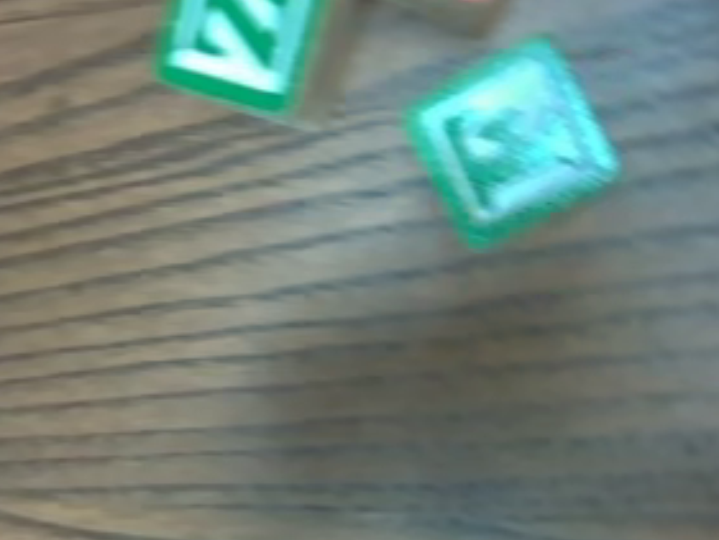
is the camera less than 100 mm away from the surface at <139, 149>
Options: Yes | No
No
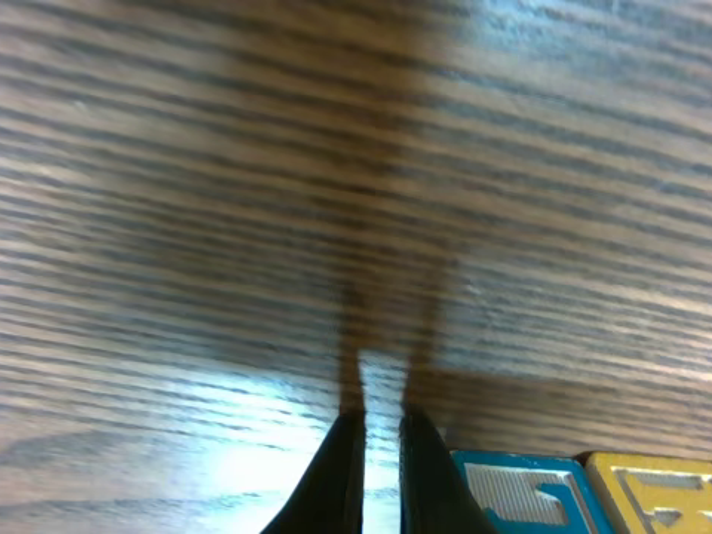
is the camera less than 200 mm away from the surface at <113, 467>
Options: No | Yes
Yes
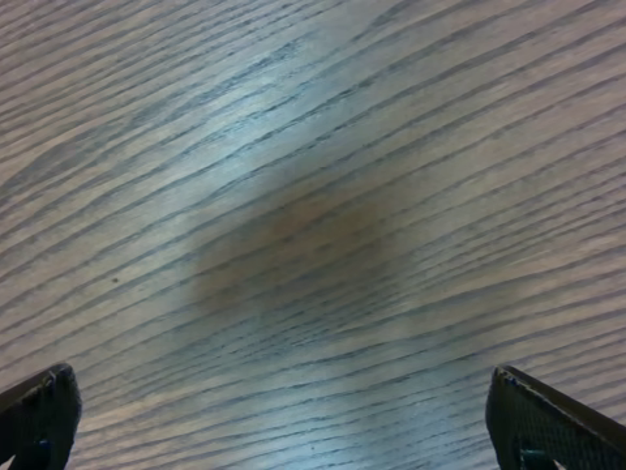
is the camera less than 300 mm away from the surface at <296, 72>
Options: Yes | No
Yes
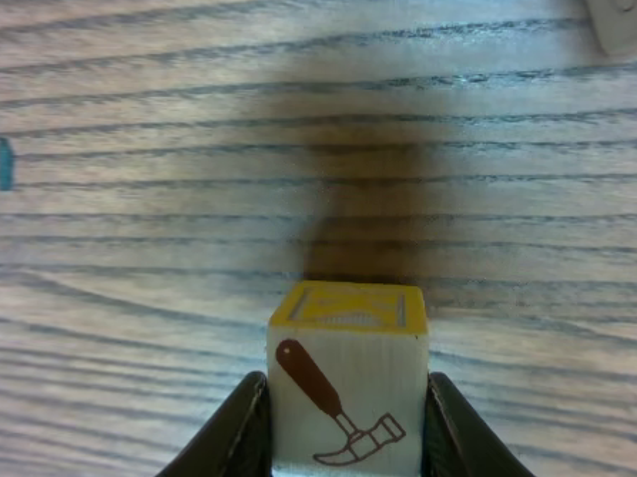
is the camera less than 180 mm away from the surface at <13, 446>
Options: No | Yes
Yes
